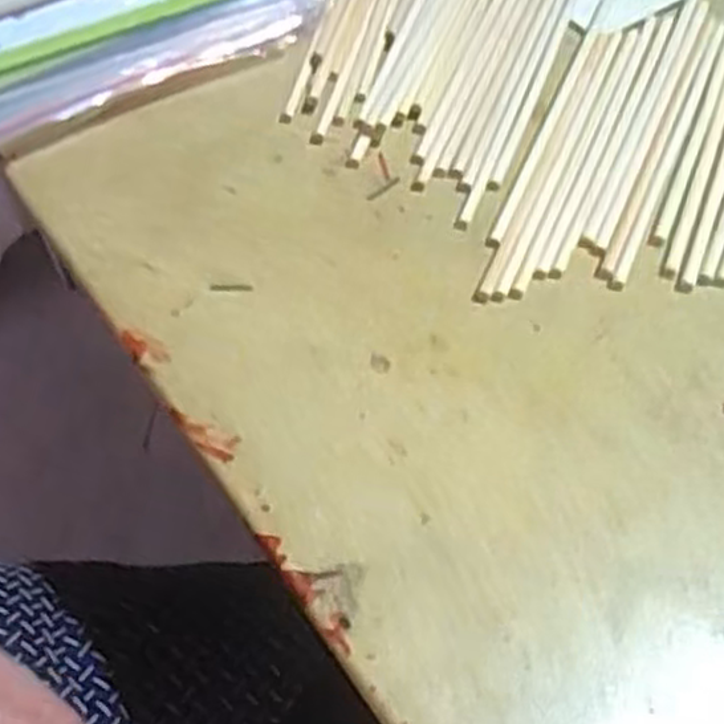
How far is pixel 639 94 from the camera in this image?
0.395 m

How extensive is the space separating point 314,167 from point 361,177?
0.020 meters

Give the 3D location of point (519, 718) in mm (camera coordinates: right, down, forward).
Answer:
(43, 98, 267)

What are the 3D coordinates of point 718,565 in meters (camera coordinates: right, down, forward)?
(0.104, 0.060, 0.289)

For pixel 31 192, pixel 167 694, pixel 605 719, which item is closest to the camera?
pixel 605 719

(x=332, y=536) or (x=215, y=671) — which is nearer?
(x=332, y=536)

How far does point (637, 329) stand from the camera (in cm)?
33.9

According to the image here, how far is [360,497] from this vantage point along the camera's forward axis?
0.995 feet

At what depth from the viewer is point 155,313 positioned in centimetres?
34.1

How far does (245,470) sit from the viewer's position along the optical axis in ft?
1.013

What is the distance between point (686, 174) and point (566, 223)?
52 millimetres

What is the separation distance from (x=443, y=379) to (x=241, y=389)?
6.9 centimetres

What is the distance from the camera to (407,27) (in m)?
0.415

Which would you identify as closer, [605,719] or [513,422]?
[605,719]

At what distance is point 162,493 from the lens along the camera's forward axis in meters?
1.005

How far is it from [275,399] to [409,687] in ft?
0.339

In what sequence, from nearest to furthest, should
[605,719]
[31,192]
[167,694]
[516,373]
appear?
[605,719] → [516,373] → [31,192] → [167,694]

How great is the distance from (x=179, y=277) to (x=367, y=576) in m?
0.132

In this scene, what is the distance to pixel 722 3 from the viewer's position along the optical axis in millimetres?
428

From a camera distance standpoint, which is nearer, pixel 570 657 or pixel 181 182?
pixel 570 657

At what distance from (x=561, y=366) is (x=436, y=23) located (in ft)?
0.574

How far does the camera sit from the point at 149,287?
34.8 cm

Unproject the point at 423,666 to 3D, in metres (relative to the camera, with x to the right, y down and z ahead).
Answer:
(0.017, 0.087, 0.274)
